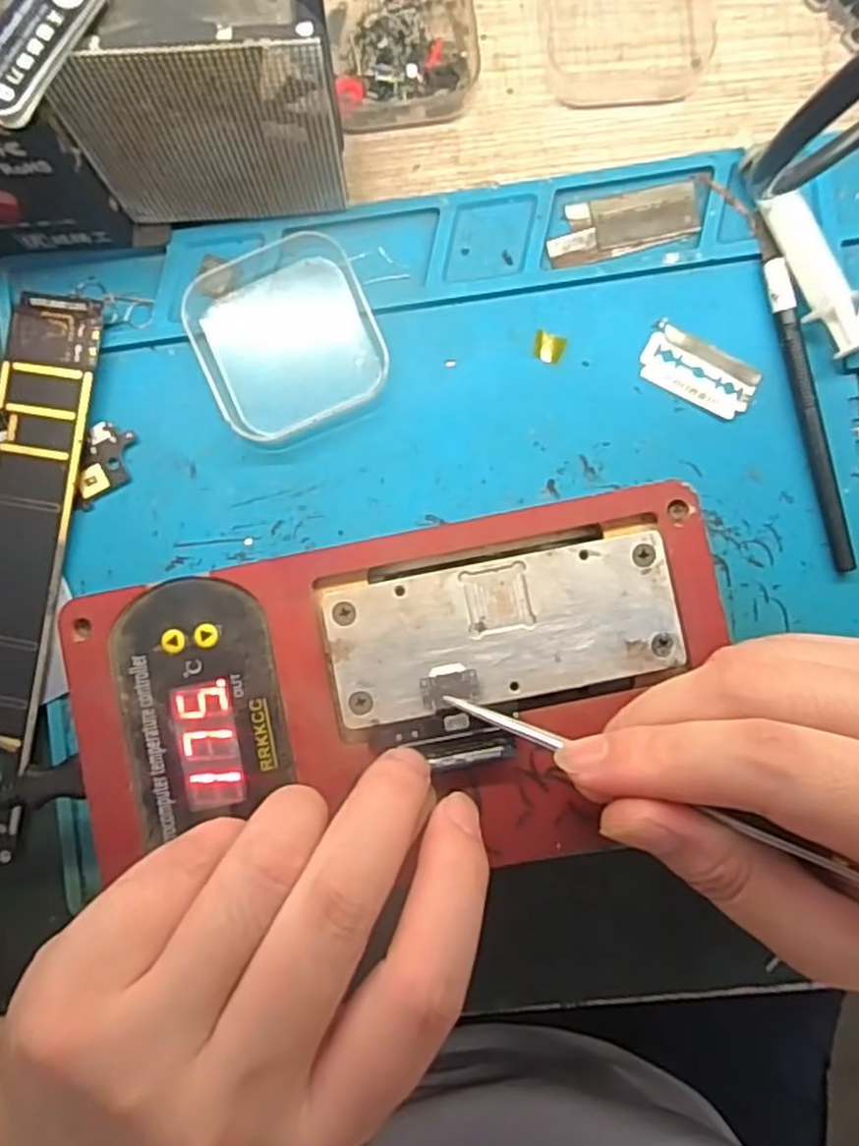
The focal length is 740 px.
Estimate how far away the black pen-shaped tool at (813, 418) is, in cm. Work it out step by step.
Edge pixels: (772, 256), (847, 574)
Physical size across the view ≈ 11.9 cm
Size in the image = √((847 - 772)² + (574 - 256)²) = 327 px
Depth = focal length × physical size / size in the image = 740 × 11.9 / 327 = 26.9 cm
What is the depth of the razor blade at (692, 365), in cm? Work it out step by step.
Edge pixels: (644, 346), (752, 402)
Physical size across the view ≈ 4.5 cm
Size in the image = √((752 - 644)² + (402 - 346)²) = 122 px
Depth = focal length × physical size / size in the image = 740 × 4.5 / 122 = 27.3 cm
